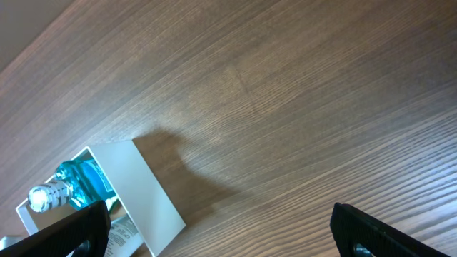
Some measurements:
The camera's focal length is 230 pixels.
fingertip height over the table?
Approx. 281 millimetres.

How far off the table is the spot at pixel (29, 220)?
Approx. 94 millimetres.

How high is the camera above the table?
Approx. 371 millimetres.

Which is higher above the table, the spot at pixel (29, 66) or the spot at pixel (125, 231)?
The spot at pixel (125, 231).

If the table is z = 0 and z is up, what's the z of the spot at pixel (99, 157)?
Approx. 95 millimetres.

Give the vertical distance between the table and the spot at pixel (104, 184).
Approx. 98 millimetres.

